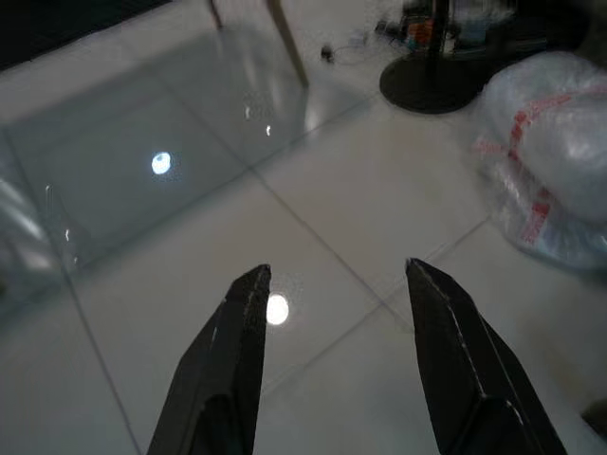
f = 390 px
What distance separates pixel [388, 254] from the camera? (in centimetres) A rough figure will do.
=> 93 cm.
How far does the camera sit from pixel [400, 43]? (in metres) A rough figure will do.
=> 1.43 m.
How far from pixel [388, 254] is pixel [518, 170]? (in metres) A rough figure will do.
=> 0.36 m.
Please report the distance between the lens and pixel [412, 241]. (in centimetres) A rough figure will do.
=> 94 cm.
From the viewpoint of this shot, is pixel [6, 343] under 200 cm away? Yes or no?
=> Yes.
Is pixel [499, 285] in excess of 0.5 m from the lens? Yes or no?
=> Yes.
